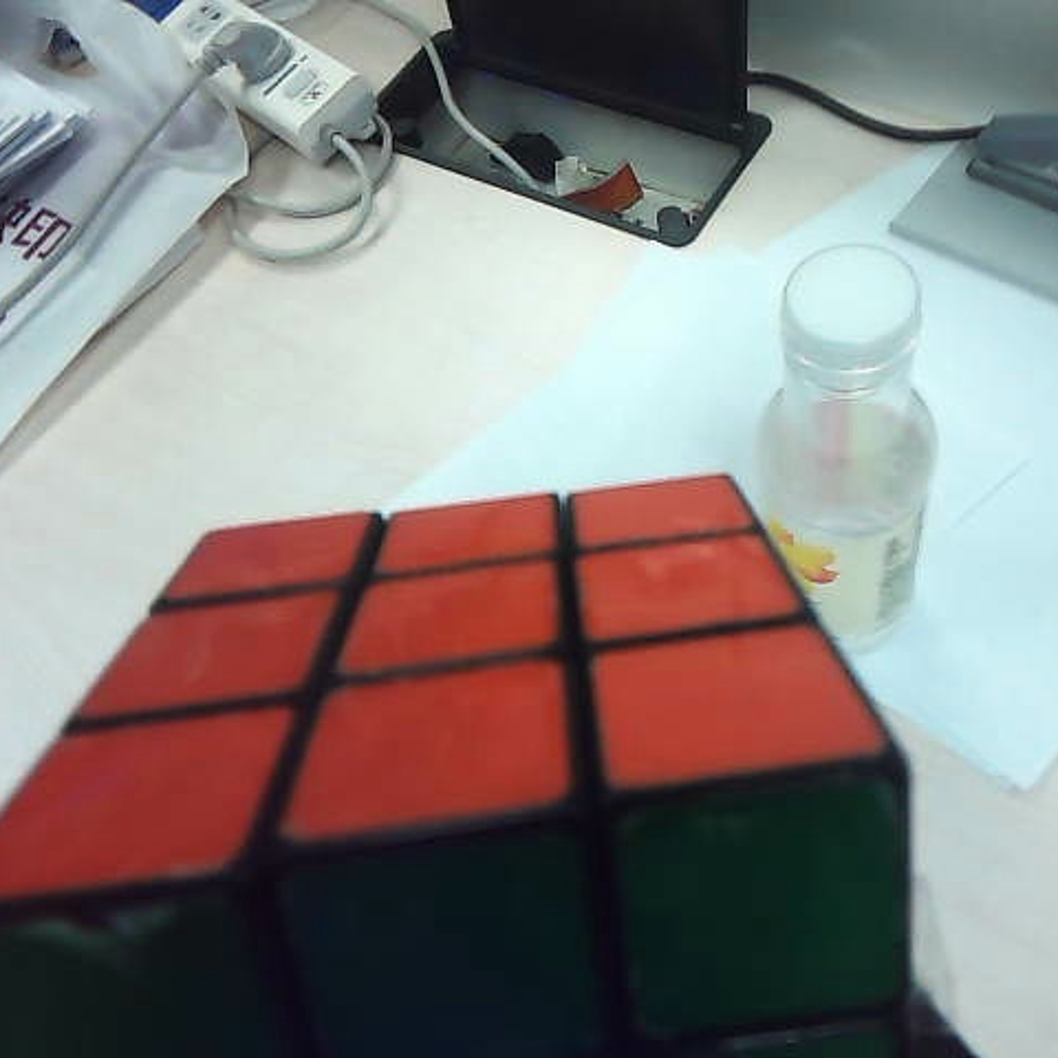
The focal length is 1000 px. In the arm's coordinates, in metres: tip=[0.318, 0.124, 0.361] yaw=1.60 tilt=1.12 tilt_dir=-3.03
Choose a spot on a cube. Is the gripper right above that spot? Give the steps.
Cube: pixel (474, 684)
Spot straight below the gripper: (529, 915)
Gap right in the image ≈ 0.001 m
Gap up in the image ≈ 0.011 m
Image right, in the arm's axes = (cos(yaw), sin(yaw)) = (cos(1.60), sin(1.60)) = (-0.029, 1.000)
Image up, in the arm's axes = (-sin(yaw), cos(yaw)) = (-1.000, -0.029)
Move = gap right * image right + gap up * image up = 0.001 * (-0.029, 1.000) + 0.011 * (-1.000, -0.029) = (-0.011, 0.001) m
Goal = tip + move = (0.318, 0.124) + (-0.011, 0.001) = (0.307, 0.125) m
Length of the move = sqrt((-0.011)^2 + 0.001^2) = 0.011 m
Lined up (within 0.02 m)? 0.011 < 0.02, so yes
